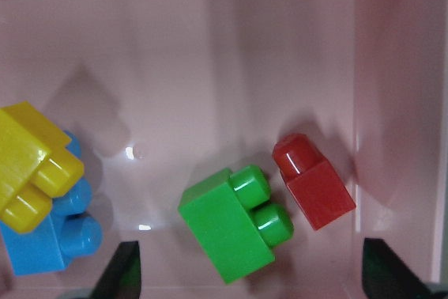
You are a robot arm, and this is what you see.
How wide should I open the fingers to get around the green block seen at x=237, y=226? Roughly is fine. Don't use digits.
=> two inches
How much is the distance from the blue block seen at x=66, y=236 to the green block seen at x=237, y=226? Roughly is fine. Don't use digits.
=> four inches
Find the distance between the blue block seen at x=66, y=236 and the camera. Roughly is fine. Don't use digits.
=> ten inches
